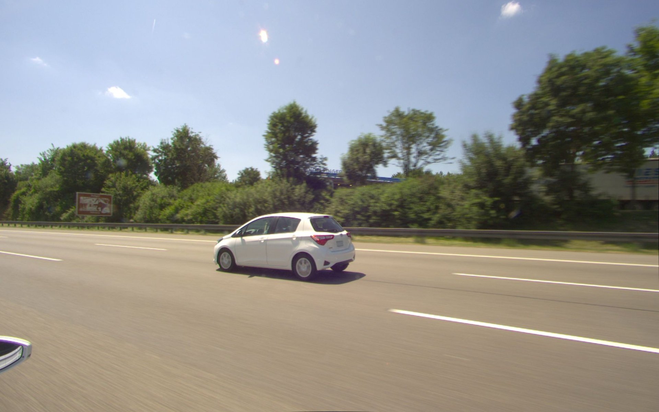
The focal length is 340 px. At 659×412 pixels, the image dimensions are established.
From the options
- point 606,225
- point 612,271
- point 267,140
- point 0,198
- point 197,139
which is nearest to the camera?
point 612,271

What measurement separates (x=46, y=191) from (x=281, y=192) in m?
43.9

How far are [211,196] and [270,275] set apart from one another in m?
27.2

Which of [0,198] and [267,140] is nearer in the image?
[267,140]

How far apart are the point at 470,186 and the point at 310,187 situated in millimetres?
14918

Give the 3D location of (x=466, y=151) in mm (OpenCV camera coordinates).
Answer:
(8788, -3734, 21738)

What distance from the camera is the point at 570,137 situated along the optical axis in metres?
19.1

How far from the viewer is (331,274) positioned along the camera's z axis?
7209 millimetres

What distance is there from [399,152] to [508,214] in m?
10.7

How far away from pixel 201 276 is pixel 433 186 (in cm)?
1783

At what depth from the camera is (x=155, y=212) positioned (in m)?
36.6

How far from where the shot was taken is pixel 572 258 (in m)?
11.2

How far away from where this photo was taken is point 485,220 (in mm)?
20427

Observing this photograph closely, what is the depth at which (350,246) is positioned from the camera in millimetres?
6953

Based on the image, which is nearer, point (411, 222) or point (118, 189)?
point (411, 222)

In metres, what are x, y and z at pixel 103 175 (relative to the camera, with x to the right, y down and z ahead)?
(-34.84, -5.35, 51.74)

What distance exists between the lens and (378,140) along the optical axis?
26.7 m

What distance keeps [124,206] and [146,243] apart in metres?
29.5

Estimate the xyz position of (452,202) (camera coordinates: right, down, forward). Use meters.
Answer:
(7.68, -0.60, 21.14)

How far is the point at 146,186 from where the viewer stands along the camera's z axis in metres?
47.7

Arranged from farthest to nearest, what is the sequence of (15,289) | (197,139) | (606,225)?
(197,139), (606,225), (15,289)

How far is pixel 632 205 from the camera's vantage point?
20811mm

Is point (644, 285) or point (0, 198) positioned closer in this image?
point (644, 285)
